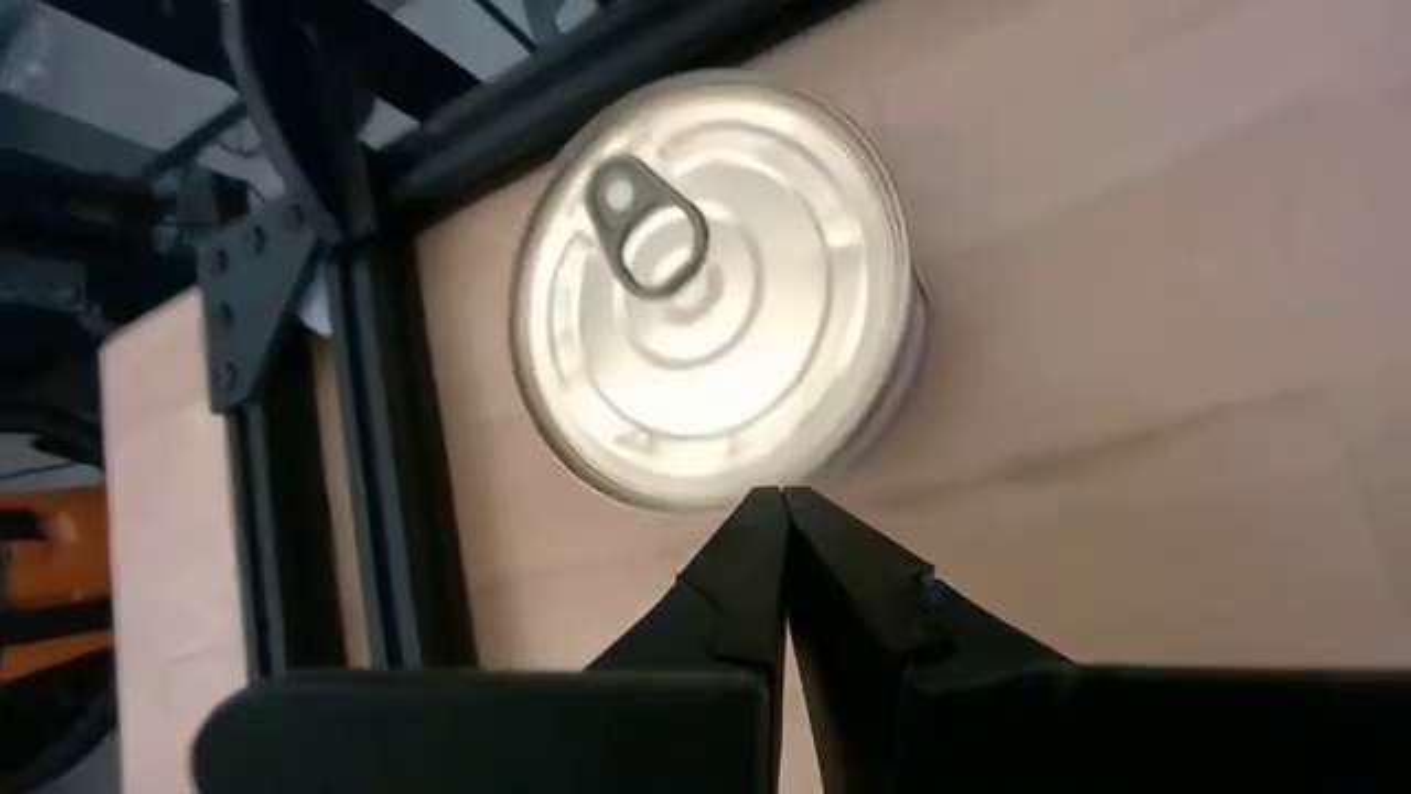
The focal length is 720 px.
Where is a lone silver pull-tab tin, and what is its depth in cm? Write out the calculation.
Location: (711, 287)
Endpoints: (514, 357), (902, 220)
Size in the image = sqrt((902 - 514)**2 + (357 - 220)**2) = 411 px
Real size ~ 8.5 cm
Distance from the camera = focal length * real size / size in the image = 720 * 8.5 / 411 = 14.9 cm
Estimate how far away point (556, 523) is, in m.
0.204
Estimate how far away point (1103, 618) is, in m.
0.143
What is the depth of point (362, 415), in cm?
22.1
